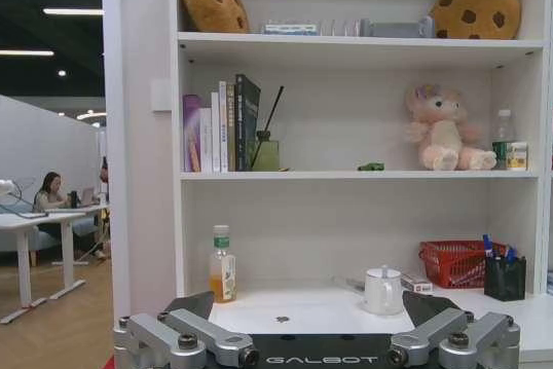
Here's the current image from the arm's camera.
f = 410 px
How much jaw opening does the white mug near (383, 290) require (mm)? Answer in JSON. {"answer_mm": 88}
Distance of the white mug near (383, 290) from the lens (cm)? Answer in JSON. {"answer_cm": 96.3}
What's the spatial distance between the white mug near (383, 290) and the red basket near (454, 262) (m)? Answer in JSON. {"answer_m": 0.334}
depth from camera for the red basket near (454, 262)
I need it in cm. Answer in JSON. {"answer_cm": 117.3}
